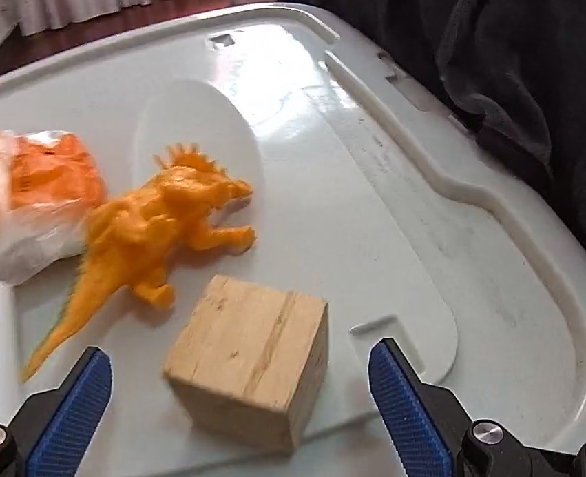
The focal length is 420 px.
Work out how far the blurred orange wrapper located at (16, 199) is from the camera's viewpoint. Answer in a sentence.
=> The scene depth at the blurred orange wrapper located at (16, 199) is 6 in.
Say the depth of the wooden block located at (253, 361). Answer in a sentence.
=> Seen from the camera, the wooden block located at (253, 361) lies at a depth of 4 in.
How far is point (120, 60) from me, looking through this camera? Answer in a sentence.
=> Point (120, 60) has a depth from the camera of 13 in.
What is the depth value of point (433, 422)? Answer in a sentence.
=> The distance between the lens and point (433, 422) is 3 in.
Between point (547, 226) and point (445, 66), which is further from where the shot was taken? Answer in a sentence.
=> Of point (445, 66) and point (547, 226), the more distant from the viewpoint is point (445, 66).
